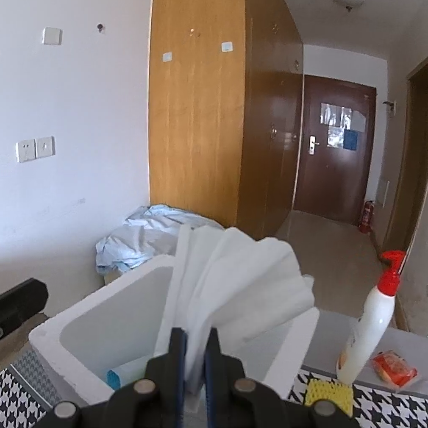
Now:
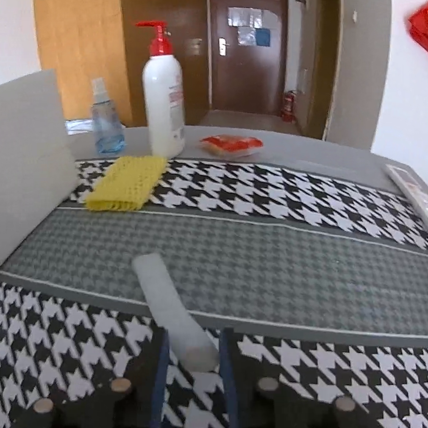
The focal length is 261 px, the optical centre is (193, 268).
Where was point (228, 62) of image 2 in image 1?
[315, 162]
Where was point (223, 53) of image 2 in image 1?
[311, 152]
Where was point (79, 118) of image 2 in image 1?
[179, 207]
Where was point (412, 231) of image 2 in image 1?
out of view
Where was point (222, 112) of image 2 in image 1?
[303, 214]
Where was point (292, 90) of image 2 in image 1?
[371, 200]
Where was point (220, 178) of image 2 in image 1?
[390, 417]
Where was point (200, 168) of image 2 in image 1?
[375, 402]
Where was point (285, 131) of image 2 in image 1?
[361, 245]
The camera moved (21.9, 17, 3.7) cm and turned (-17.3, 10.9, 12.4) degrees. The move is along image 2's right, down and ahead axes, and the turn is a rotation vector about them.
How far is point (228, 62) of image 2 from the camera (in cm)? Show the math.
In image 1: (315, 162)
Lens distortion: too large to triangulate
Depth ≈ 270.4 cm
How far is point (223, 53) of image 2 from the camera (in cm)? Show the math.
In image 1: (311, 152)
Lens distortion: too large to triangulate
Depth ≈ 261.2 cm
